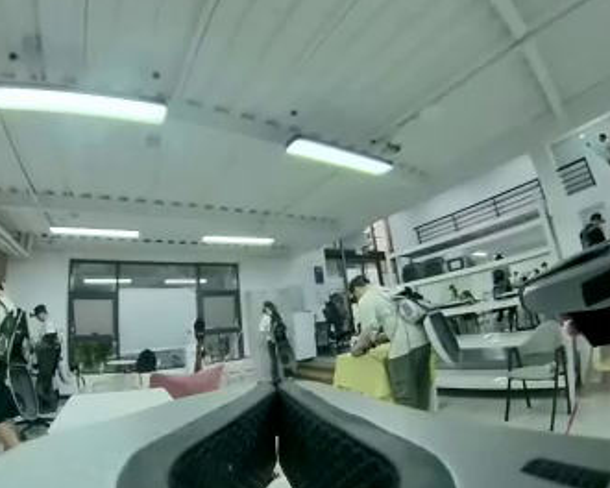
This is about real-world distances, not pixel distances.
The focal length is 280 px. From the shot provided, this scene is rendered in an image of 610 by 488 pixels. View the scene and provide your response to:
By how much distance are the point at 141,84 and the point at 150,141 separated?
2.279 ft

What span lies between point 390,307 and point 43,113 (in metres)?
3.244

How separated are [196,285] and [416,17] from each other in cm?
482.7

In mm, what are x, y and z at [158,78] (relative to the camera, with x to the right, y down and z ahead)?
(-1001, -1177, 1637)

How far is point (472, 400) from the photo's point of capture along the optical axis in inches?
104.32

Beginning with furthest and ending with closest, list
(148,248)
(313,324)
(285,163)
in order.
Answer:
(313,324), (148,248), (285,163)

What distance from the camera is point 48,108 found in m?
1.154

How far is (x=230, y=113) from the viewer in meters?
2.141

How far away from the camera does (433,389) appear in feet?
8.599

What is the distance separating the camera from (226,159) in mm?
2781

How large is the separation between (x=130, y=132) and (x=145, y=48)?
901mm

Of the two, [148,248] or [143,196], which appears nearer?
[143,196]

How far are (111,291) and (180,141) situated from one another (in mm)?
3127

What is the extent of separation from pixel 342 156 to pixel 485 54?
1.442m

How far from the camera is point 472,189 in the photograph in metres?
8.386

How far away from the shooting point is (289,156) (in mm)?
2914

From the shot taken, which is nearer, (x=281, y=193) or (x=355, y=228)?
(x=281, y=193)

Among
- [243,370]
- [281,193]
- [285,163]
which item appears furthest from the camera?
[243,370]

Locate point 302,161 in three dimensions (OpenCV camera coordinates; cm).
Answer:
(-2.0, -91.6, 306.2)

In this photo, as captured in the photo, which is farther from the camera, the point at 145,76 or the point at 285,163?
the point at 285,163

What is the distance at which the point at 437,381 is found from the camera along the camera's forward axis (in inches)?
121.43

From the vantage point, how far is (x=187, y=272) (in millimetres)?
4789

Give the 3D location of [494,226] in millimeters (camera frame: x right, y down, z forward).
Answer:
(2082, -192, 2845)
